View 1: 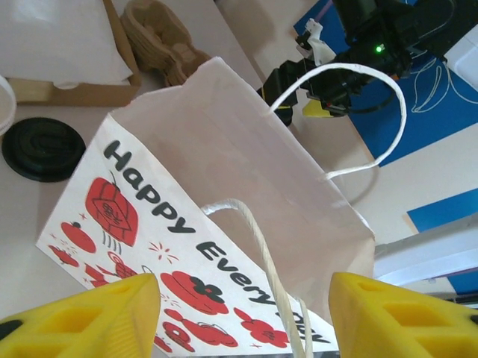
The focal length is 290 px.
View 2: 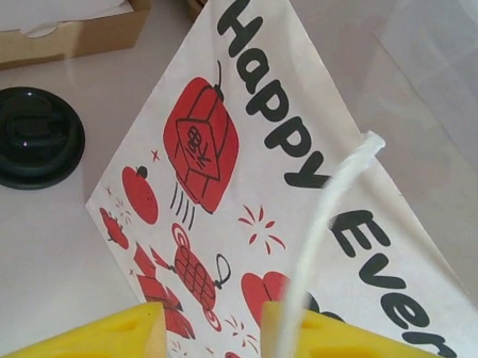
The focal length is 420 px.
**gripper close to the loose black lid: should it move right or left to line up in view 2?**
Left.

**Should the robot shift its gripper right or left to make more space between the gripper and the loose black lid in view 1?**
Right.

